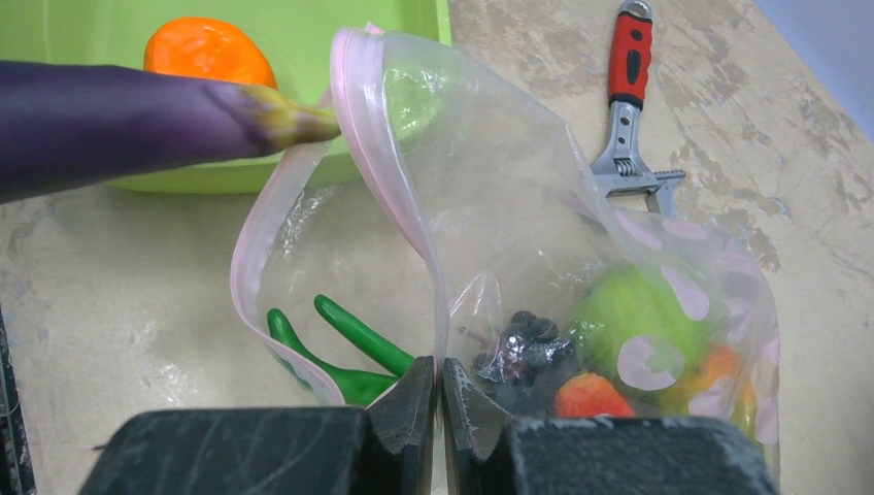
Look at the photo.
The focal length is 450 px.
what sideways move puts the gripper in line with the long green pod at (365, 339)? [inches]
For the long green pod at (365, 339): 1.5 inches to the left.
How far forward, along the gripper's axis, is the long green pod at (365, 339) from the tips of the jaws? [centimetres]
Something like 5.9 centimetres.
